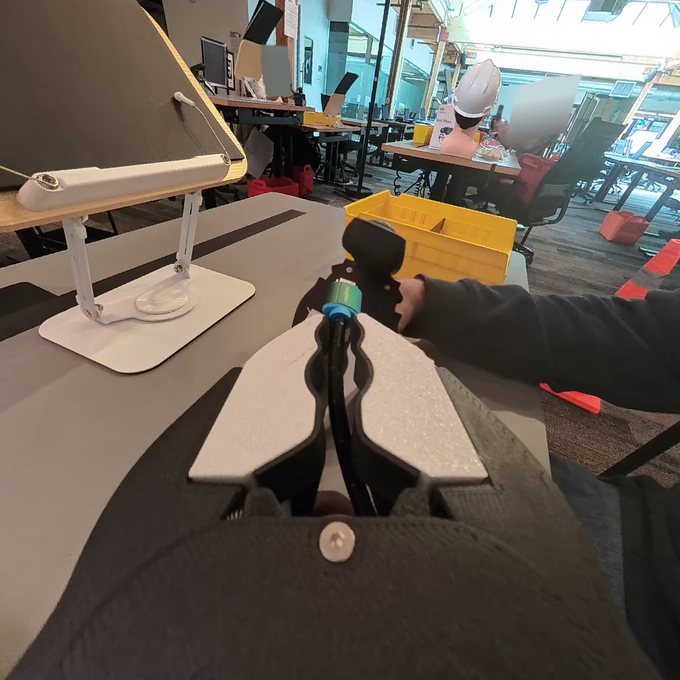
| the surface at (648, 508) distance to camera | 260 mm |
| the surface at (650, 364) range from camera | 301 mm |
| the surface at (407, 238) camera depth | 484 mm |
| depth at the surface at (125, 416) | 268 mm |
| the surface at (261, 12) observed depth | 1924 mm |
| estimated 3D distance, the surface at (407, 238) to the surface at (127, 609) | 509 mm |
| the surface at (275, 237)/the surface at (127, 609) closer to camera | The surface at (127, 609) |
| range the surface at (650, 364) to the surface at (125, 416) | 522 mm |
